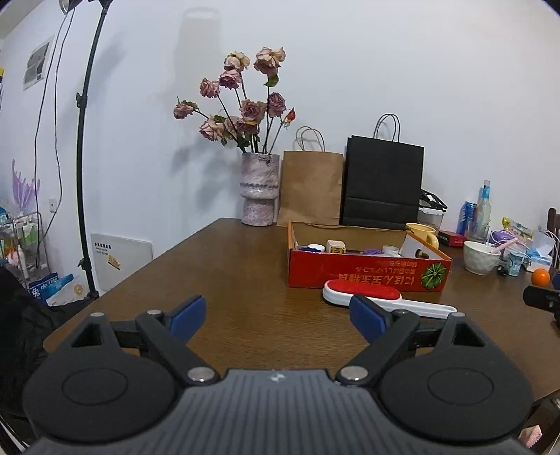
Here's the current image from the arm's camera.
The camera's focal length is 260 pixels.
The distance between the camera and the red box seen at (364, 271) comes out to 17.4 inches.
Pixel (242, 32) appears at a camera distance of 31.4 inches.
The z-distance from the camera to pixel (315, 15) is 29.3 inches.
